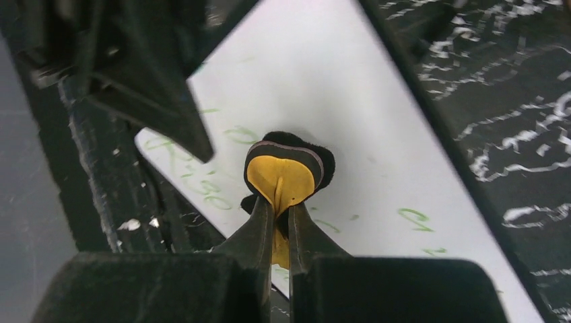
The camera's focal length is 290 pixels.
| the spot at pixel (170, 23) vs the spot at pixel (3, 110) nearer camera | spot at pixel (170, 23) |
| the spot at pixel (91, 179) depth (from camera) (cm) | 35.5 |
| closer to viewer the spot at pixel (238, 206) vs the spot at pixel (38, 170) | spot at pixel (238, 206) |
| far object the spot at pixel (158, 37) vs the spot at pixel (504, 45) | spot at pixel (504, 45) |
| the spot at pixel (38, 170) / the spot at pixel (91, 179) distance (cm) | 7.9 |
